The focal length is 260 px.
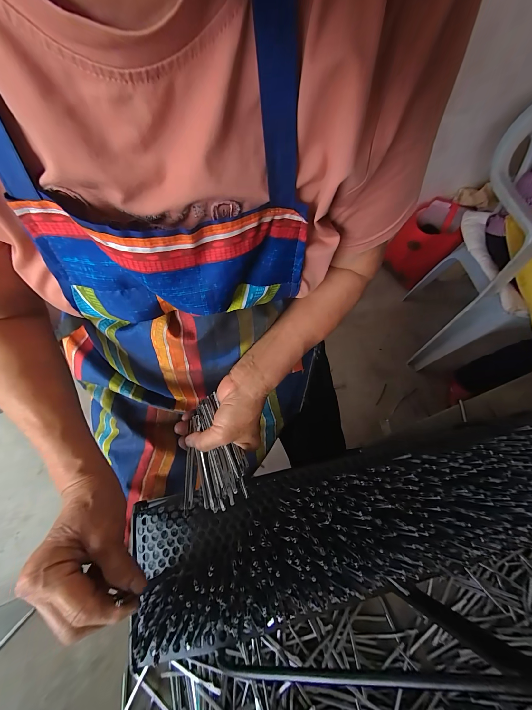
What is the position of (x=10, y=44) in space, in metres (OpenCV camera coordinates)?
(-0.106, -0.129, 0.107)

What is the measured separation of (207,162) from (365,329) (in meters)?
1.112

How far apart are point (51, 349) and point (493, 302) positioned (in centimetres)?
98.7

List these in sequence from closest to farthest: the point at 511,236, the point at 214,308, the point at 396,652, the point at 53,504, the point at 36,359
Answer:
the point at 214,308, the point at 36,359, the point at 396,652, the point at 511,236, the point at 53,504

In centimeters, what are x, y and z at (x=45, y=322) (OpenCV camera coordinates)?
(-26.7, -3.9, 31.0)

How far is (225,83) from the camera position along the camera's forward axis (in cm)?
12.6

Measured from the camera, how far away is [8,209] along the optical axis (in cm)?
16.6

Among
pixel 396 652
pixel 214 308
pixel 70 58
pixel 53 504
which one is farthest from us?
pixel 53 504

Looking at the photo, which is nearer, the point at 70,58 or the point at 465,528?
the point at 70,58

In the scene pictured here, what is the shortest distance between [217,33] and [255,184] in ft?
0.211

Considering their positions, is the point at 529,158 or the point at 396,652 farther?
the point at 529,158

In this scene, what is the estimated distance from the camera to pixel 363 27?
0.393 feet

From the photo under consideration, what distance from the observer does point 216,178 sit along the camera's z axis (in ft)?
0.508

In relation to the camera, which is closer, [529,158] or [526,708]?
[526,708]

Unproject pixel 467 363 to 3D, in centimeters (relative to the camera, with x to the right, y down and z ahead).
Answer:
(74.9, 3.3, 95.2)

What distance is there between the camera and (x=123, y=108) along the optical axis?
0.413 ft

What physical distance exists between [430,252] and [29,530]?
1777 millimetres

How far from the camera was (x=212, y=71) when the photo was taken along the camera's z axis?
0.123 metres

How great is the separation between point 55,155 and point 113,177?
27 millimetres

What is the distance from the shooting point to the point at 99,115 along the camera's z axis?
13.0cm

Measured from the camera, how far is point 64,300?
9.11 inches

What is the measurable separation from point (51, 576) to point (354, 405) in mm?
984

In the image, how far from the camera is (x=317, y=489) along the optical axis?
0.295m
